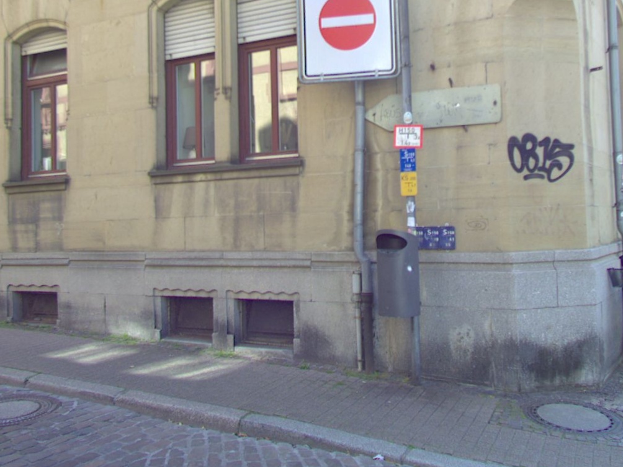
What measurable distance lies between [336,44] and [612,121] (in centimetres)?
308

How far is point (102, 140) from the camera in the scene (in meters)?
7.19

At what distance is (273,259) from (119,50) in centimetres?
307

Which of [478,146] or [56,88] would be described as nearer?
[478,146]

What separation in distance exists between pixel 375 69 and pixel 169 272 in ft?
10.1

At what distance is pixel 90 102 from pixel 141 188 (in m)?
1.28

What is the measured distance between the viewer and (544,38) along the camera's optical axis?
5245 mm

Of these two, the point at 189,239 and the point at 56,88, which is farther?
the point at 56,88

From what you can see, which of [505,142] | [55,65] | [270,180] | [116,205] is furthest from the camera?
[55,65]

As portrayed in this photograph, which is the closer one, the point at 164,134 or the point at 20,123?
the point at 164,134

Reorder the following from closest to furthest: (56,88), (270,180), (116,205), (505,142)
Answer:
(505,142), (270,180), (116,205), (56,88)

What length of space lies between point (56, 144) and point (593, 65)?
6308mm

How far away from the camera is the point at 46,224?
24.9 feet

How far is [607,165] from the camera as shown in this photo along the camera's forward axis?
6047 millimetres

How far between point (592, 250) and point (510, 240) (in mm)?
738

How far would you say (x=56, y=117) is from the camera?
26.1 ft

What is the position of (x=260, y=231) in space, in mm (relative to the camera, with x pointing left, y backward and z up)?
(512, -6251, 29)

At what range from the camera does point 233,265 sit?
6.37m

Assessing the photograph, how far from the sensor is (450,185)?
5392 mm

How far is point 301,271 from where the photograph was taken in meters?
6.08

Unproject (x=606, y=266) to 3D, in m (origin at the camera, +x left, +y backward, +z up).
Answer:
(-2.60, -5.49, -0.28)

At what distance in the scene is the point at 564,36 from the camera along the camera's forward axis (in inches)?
209

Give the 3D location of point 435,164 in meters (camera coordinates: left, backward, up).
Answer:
(-1.09, -5.42, 0.59)
